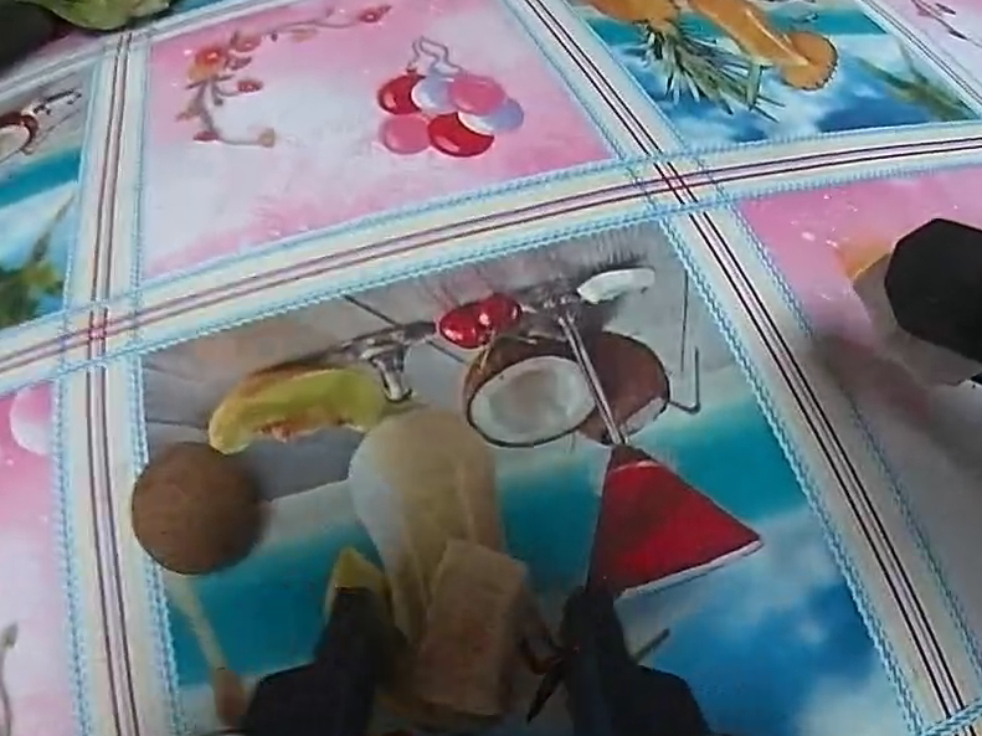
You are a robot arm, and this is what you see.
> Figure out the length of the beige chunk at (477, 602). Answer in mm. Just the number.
28
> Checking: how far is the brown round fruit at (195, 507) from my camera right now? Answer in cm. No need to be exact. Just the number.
13
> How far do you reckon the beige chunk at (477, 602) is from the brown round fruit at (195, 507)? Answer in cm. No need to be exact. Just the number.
5
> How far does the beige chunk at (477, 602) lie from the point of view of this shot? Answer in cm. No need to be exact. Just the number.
12
